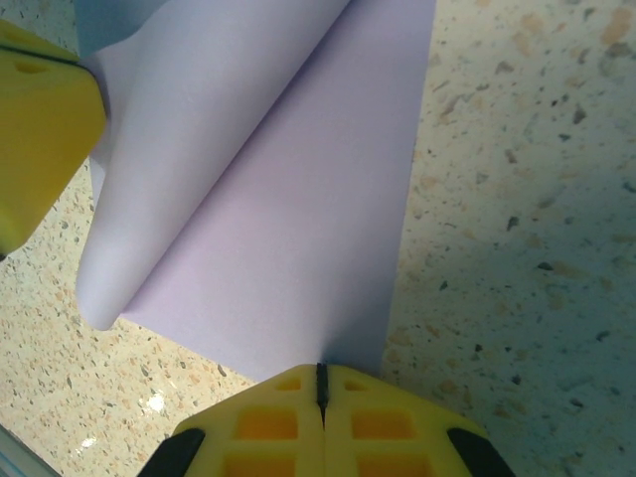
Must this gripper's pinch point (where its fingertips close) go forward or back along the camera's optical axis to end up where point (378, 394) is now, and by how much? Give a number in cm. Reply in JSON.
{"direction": "back", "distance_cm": 1.8}

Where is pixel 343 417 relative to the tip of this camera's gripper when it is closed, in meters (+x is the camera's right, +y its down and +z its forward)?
(0.003, -0.005, -0.027)

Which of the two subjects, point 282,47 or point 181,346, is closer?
point 282,47

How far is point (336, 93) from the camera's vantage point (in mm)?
77

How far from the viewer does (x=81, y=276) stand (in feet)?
0.38

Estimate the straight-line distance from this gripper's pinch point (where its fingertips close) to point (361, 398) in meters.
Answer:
0.02

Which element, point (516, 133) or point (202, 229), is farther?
point (202, 229)

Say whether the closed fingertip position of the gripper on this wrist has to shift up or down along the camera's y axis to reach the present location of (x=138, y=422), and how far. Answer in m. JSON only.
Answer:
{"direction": "down", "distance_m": 0.033}

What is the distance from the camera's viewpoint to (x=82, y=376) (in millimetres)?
159

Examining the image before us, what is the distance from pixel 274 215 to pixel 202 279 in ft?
0.11

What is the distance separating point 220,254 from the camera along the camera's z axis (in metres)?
0.10

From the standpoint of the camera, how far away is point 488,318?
0.236 feet

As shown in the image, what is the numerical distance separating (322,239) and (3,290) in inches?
7.00

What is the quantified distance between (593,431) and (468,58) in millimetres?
68

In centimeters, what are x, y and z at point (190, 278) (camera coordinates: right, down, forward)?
(-3.7, 1.0, 11.1)

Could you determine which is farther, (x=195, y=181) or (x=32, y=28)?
(x=32, y=28)

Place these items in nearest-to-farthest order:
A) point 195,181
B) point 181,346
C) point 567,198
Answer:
point 567,198, point 195,181, point 181,346

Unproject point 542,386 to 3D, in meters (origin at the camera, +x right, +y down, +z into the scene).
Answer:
(0.040, 0.026, 0.070)

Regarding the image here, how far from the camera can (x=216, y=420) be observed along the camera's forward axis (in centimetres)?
6.6

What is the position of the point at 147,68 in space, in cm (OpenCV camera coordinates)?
(-3.5, -3.6, 7.9)

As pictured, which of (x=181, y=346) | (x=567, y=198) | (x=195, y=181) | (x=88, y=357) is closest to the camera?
(x=567, y=198)

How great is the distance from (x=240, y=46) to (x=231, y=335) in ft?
0.24

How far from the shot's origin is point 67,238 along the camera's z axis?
0.14 metres

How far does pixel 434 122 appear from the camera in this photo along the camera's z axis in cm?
6.9

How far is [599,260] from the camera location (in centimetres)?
6.1

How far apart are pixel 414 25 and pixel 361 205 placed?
34 millimetres

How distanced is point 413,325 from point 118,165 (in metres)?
0.08
